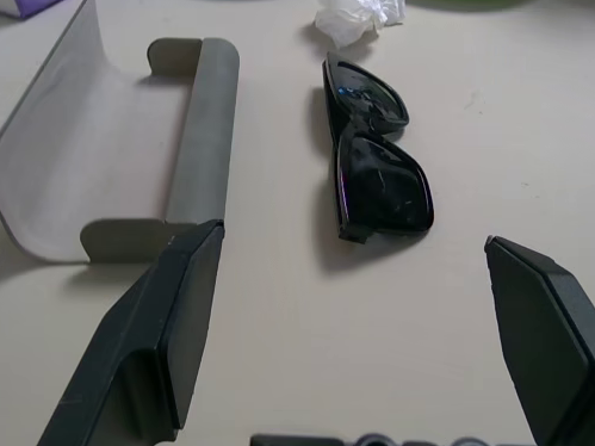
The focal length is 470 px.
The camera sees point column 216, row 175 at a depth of 220 millimeters.
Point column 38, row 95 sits 207 millimeters from the camera.
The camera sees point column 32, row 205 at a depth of 208 millimeters.
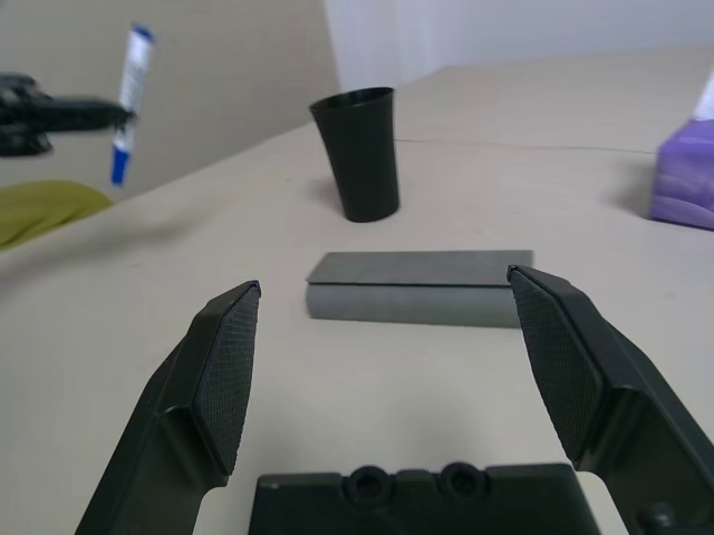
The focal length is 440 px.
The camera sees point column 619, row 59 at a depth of 847 millimeters.
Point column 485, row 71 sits 1008 millimeters from the camera.
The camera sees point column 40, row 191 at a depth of 838 millimeters.
